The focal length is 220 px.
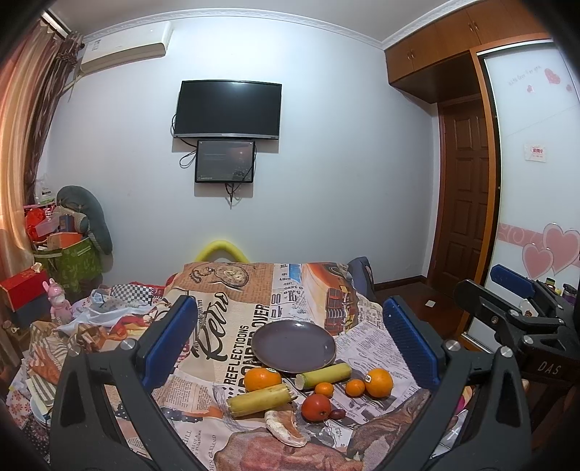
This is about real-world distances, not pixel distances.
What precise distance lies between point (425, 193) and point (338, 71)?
1.480 metres

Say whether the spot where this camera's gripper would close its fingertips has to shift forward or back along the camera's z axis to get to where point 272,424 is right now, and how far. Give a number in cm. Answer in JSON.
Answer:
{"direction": "forward", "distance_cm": 10.9}

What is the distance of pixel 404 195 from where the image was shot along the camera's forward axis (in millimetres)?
1920

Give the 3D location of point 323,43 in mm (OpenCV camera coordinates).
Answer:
(287, -1655, 1400)

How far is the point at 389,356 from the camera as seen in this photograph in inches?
17.07

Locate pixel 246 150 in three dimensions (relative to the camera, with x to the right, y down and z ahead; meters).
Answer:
(-0.292, -0.549, 1.384)

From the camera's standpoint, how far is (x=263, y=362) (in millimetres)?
394

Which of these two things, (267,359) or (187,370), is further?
(267,359)

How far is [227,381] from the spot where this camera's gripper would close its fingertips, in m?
0.354

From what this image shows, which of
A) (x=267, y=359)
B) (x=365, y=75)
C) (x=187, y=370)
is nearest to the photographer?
(x=187, y=370)

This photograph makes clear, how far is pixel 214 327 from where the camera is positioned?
511 mm

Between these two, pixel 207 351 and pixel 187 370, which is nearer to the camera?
pixel 187 370

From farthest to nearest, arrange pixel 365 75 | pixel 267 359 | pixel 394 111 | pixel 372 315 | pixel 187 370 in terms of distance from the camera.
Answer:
pixel 394 111 > pixel 365 75 > pixel 372 315 > pixel 267 359 > pixel 187 370

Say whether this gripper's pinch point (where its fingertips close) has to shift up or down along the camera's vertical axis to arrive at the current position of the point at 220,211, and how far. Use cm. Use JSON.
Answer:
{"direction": "up", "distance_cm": 18.8}

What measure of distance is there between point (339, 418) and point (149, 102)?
189.9 centimetres

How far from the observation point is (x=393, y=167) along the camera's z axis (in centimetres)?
182.2

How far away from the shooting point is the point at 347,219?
1787mm

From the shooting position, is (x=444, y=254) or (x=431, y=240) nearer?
(x=444, y=254)

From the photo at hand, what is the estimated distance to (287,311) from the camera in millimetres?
638

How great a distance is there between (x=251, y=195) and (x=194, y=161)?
46.9cm

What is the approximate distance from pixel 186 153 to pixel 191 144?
0.069 metres

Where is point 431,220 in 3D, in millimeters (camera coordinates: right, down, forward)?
(1526, -144, 2071)

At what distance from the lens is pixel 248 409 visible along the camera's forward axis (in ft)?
0.858

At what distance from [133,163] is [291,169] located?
1.171m

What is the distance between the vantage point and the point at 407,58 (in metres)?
1.304

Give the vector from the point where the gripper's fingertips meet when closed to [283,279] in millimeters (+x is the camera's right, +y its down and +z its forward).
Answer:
(-25, 137, 691)

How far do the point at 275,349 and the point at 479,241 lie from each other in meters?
2.043
